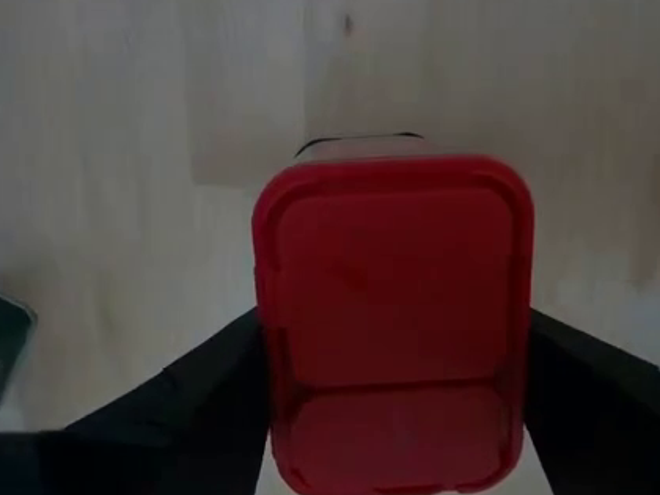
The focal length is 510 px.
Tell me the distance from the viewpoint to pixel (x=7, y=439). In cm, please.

3.7 centimetres, roughly.

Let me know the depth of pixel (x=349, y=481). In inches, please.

Pixel (x=349, y=481) sits about 3.8 inches away.

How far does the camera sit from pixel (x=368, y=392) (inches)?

3.5 inches or so.

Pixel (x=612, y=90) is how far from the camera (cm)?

I'd estimate 17.6 centimetres.

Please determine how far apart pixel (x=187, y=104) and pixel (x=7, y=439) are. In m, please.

Around 0.166 metres, point to point.

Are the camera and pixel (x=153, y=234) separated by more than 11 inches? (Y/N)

N

